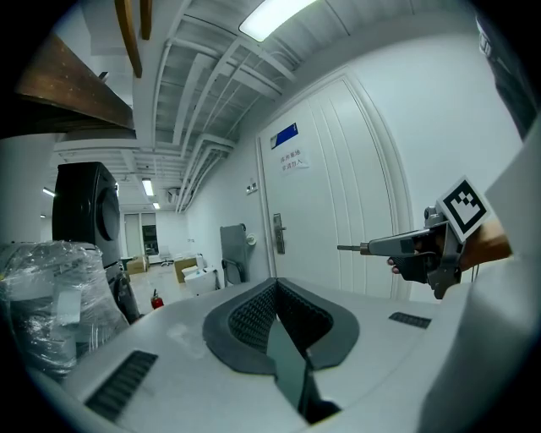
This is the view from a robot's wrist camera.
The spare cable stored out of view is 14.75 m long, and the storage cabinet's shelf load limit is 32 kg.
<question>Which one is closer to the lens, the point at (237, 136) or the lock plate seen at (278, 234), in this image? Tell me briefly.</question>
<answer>The lock plate seen at (278, 234) is nearer.</answer>
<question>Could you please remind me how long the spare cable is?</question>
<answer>The spare cable is 14.75 m long.</answer>
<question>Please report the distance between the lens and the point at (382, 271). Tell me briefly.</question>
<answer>Looks like 0.54 m.</answer>
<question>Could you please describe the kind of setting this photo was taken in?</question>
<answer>It appears to be an indoor workspace or corridor with white walls, exposed ceiling pipes and bright ceiling lights.</answer>
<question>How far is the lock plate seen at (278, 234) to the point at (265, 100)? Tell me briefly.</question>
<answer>About 1.48 m.</answer>
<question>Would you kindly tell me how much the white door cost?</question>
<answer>Sorry, the photo can't show that.</answer>
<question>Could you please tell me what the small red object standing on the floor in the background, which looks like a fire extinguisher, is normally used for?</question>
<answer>A fire extinguisher is normally used for putting out small fires.</answer>
